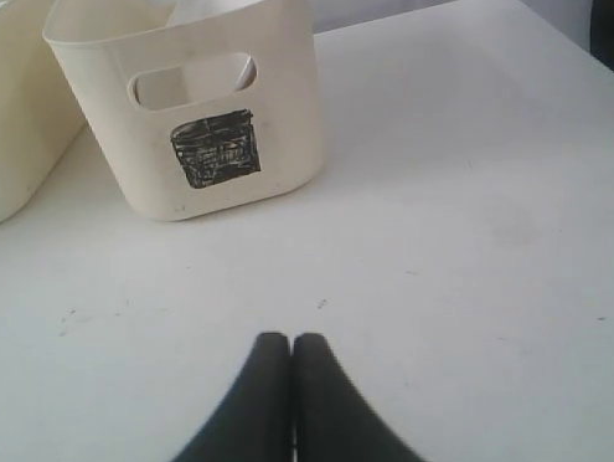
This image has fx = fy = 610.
The depth of the surface at (383, 0) exceeds that of the square bin at (199, 101) by 35.3 centimetres.
The camera depth at the surface at (139, 296) is 40.2 centimetres.
The distance of the surface at (35, 30) from the square bin at (199, 101) is about 20.7 centimetres.
In camera coordinates, the surface at (163, 432) has a depth of 31.5 centimetres.
Measured from the camera, the surface at (277, 374) is 9.8 centimetres away.
A straight line from the surface at (277, 374) to the surface at (139, 296) would be 32.3 centimetres long.
The surface at (35, 30) appears at a camera distance of 50.8 centimetres.
